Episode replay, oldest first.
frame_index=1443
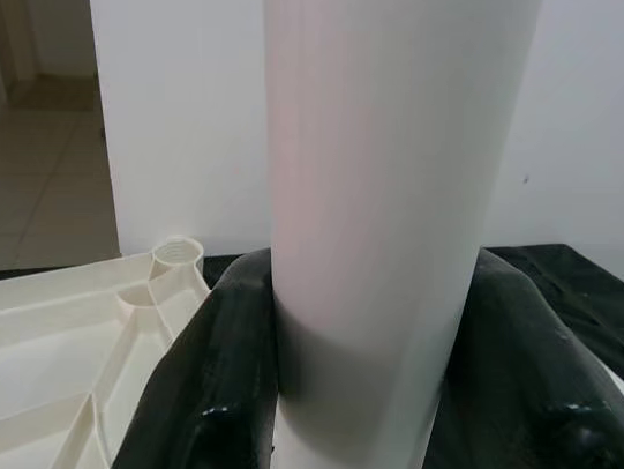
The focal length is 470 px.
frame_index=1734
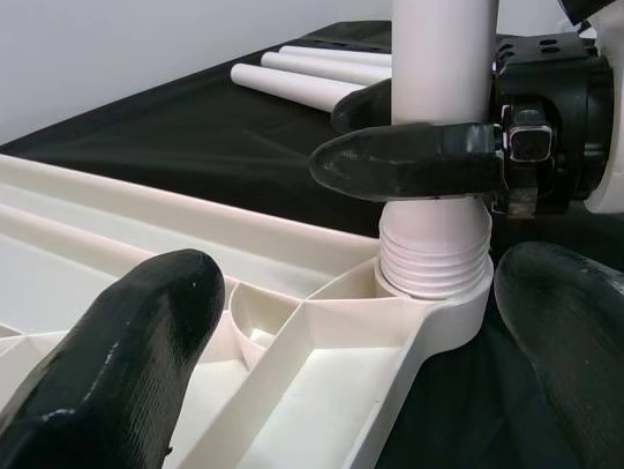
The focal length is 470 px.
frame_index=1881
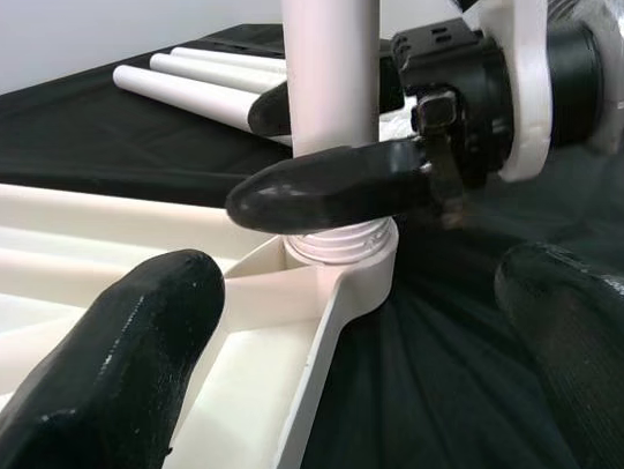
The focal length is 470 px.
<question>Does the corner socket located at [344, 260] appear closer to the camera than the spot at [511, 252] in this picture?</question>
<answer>No.</answer>
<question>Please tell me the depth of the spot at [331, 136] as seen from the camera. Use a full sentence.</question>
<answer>The distance between the lens and the spot at [331, 136] is 0.182 meters.</answer>
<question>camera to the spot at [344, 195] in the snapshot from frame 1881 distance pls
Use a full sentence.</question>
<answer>Measured from the camera, the spot at [344, 195] in the snapshot from frame 1881 is 0.159 meters away.</answer>
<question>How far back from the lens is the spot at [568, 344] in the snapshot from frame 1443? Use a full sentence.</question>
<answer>Seen from the camera, the spot at [568, 344] in the snapshot from frame 1443 lies at a depth of 0.061 meters.</answer>
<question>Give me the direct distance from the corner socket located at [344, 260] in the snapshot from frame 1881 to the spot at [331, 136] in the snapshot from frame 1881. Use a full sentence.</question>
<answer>The vector from the corner socket located at [344, 260] in the snapshot from frame 1881 to the spot at [331, 136] in the snapshot from frame 1881 has a length of 0.052 meters.</answer>
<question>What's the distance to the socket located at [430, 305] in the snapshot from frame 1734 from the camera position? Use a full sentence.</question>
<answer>Along the camera's viewing axis, the socket located at [430, 305] in the snapshot from frame 1734 is 0.193 meters out.</answer>
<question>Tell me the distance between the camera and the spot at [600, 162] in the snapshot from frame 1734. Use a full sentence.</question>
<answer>The distance between the camera and the spot at [600, 162] in the snapshot from frame 1734 comes out to 0.142 meters.</answer>
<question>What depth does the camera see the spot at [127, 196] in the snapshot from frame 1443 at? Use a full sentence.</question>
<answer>Judging by eye, the spot at [127, 196] in the snapshot from frame 1443 is 0.478 meters from the camera.</answer>
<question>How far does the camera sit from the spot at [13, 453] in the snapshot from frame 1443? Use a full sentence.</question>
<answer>From the lens, the spot at [13, 453] in the snapshot from frame 1443 is about 0.353 meters away.</answer>
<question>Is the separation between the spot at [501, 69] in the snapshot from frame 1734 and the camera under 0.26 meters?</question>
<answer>Yes.</answer>
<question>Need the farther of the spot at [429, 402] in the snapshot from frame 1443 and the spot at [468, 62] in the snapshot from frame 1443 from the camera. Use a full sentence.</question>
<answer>Of the spot at [429, 402] in the snapshot from frame 1443 and the spot at [468, 62] in the snapshot from frame 1443, the more remote from the camera is the spot at [429, 402] in the snapshot from frame 1443.</answer>
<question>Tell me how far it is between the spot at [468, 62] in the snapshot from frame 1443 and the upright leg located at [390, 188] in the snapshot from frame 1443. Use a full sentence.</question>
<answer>A straight line from the spot at [468, 62] in the snapshot from frame 1443 to the upright leg located at [390, 188] in the snapshot from frame 1443 would be 0.017 meters long.</answer>
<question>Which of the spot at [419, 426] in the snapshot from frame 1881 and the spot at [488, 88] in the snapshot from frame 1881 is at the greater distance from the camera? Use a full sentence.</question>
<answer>Given the spot at [419, 426] in the snapshot from frame 1881 and the spot at [488, 88] in the snapshot from frame 1881, the farther one from the lens is the spot at [419, 426] in the snapshot from frame 1881.</answer>
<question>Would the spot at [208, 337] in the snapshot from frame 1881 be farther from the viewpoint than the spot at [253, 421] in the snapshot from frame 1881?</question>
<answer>No.</answer>
